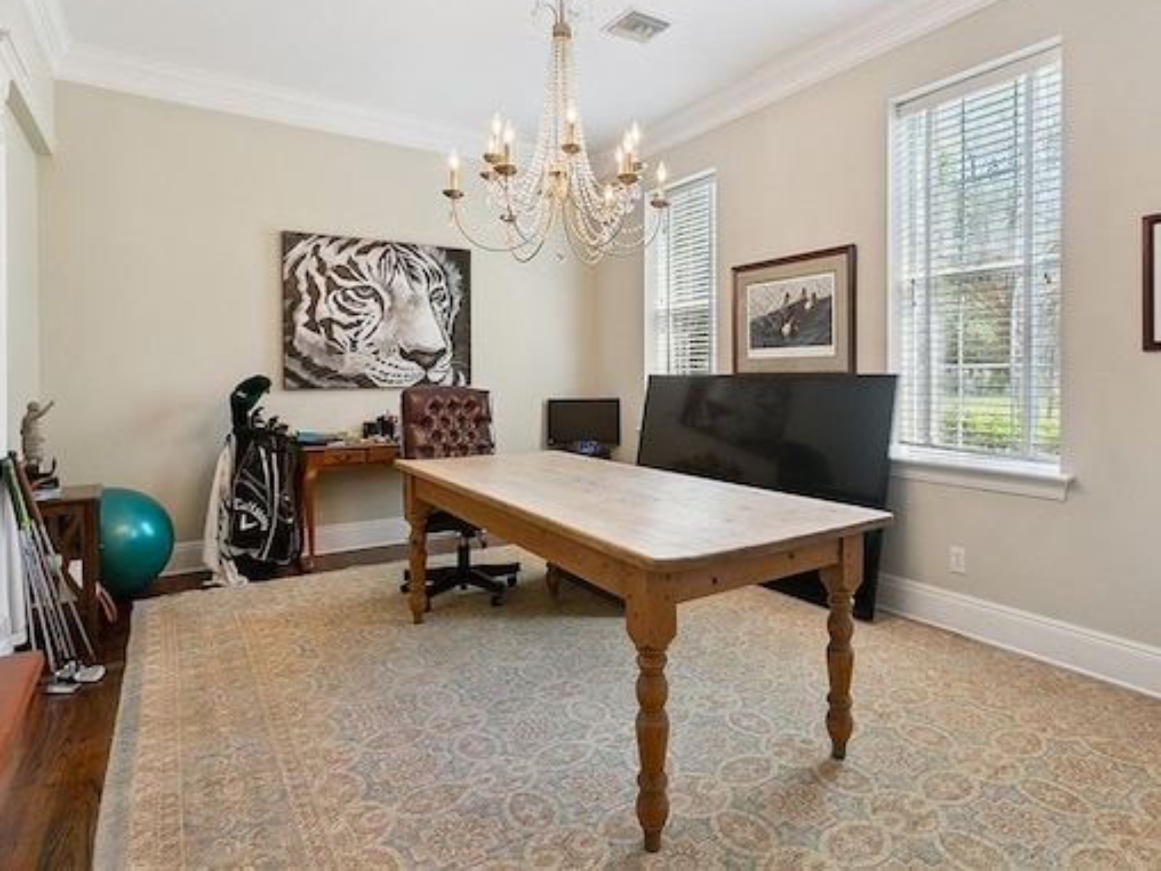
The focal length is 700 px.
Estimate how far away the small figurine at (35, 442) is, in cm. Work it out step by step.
Endpoints: (39, 400), (31, 472)
True size ≈ 33.0 cm
Size in the image = √((39 − 31)² + (472 − 400)²) = 72 px
Distance from the camera = focal length × true size / size in the image = 700 × 33.0 / 72 = 320.8 cm
